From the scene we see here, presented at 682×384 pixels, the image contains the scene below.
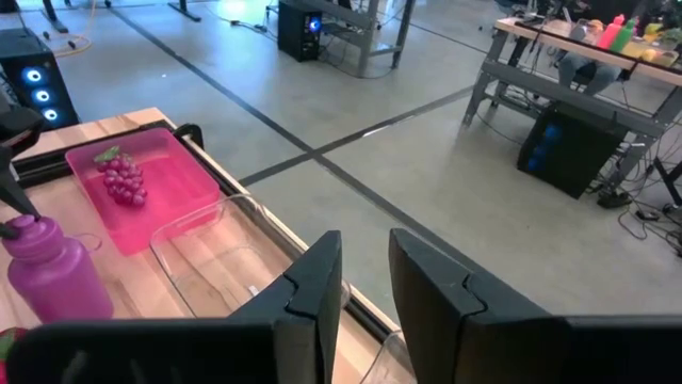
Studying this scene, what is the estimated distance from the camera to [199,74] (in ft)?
10.086

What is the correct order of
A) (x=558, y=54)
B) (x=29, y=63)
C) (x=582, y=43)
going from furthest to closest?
(x=558, y=54) → (x=582, y=43) → (x=29, y=63)

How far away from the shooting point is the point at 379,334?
1.660ft

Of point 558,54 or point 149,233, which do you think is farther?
point 558,54

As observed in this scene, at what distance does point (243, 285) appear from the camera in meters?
0.548

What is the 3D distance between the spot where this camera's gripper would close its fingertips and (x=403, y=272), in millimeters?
17

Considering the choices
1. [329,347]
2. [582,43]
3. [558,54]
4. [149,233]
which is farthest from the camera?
[558,54]

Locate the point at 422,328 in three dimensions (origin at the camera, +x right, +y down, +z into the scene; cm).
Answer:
(2.0, 3.3, 8.2)

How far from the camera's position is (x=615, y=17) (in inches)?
90.55

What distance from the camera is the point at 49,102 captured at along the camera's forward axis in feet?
6.452

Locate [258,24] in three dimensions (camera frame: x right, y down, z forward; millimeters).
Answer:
(-986, -2015, 4214)

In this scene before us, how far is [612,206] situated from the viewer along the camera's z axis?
2354mm

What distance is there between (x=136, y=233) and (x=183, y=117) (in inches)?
85.72

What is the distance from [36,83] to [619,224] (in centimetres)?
359.4

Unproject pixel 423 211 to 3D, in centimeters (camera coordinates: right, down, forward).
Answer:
(49.9, 13.4, 205.3)

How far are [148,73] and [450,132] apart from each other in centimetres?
261.4

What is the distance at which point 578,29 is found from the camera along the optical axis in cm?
226.3

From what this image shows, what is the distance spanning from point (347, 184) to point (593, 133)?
156.0cm

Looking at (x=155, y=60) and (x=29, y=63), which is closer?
(x=29, y=63)

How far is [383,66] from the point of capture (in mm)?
3804

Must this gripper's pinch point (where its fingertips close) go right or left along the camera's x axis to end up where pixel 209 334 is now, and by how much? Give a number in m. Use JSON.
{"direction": "left", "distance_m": 0.024}

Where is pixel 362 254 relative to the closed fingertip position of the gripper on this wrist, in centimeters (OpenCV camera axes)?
(10.8, 30.8, 162.9)

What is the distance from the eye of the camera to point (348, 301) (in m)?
0.539

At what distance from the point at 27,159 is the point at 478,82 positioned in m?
2.838

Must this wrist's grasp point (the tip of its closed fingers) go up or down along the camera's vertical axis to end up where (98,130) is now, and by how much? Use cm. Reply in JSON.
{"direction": "up", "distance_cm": 15.5}

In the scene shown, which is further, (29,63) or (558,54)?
(558,54)

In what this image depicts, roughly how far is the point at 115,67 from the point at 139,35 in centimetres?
86.4
